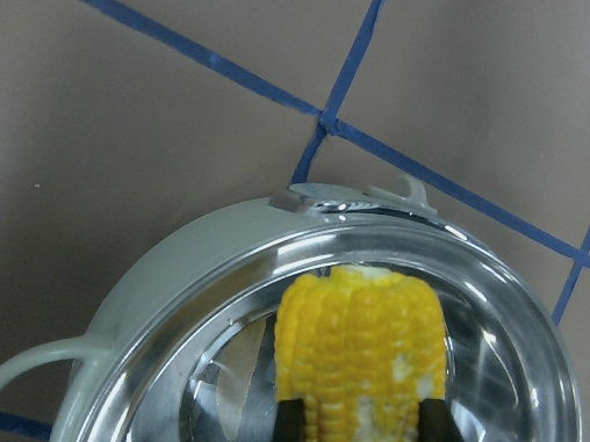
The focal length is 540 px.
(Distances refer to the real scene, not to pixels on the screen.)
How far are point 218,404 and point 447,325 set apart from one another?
0.12 metres

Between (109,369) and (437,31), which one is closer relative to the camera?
(109,369)

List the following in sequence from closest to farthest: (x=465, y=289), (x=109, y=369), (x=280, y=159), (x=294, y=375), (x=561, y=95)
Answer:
(x=294, y=375), (x=109, y=369), (x=465, y=289), (x=280, y=159), (x=561, y=95)

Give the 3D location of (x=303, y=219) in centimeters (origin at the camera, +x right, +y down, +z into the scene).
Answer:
(0.4, 0.0, 22.7)

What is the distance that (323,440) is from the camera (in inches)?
6.49

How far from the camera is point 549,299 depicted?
0.41 metres

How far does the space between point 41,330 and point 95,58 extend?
0.15 meters

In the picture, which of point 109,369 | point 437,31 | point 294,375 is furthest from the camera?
point 437,31

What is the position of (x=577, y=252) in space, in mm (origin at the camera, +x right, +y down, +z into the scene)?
(225, 25, 420)

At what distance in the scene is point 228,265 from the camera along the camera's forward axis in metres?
0.20

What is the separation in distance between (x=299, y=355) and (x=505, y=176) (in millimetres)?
283

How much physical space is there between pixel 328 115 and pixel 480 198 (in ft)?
0.43

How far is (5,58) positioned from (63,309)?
138 millimetres

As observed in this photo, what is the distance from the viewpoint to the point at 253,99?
333 mm

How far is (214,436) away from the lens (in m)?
0.26

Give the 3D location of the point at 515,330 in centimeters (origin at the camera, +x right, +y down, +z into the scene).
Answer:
(10.6, 5.3, 25.4)

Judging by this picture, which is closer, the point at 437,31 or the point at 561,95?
the point at 437,31

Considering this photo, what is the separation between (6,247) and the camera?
0.980ft

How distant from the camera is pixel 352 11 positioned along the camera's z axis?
0.35 metres

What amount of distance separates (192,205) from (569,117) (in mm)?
292

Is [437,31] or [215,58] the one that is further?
[437,31]

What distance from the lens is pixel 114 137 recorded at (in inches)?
12.25

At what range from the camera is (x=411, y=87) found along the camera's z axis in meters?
0.36
